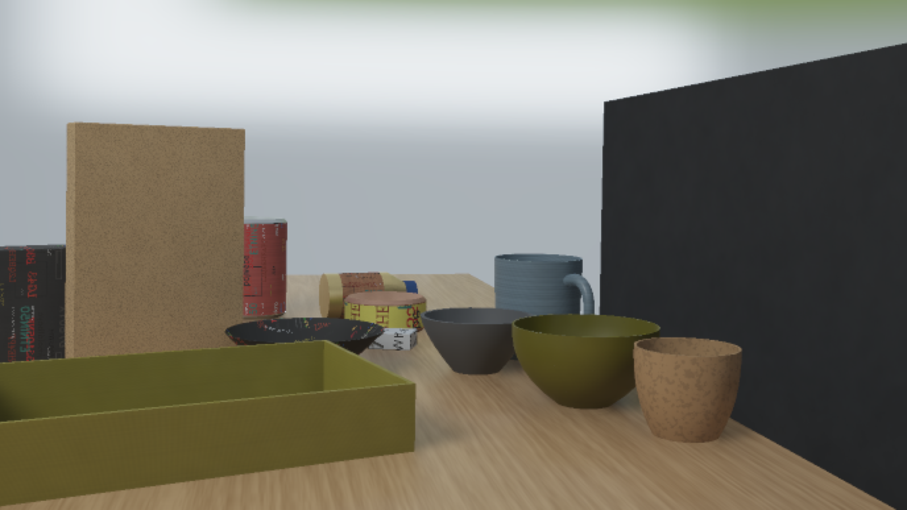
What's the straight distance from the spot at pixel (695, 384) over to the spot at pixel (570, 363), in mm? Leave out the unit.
97
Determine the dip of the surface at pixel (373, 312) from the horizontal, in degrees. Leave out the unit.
90
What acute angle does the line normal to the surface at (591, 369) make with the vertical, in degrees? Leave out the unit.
69
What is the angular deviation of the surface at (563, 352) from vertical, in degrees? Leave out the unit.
8
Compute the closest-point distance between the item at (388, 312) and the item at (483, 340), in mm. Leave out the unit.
135
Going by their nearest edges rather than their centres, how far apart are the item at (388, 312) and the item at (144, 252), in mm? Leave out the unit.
156
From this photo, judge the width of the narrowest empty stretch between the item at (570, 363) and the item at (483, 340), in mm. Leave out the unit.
35
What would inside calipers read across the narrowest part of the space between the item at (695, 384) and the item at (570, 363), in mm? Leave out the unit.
12
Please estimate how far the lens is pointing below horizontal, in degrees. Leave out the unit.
5
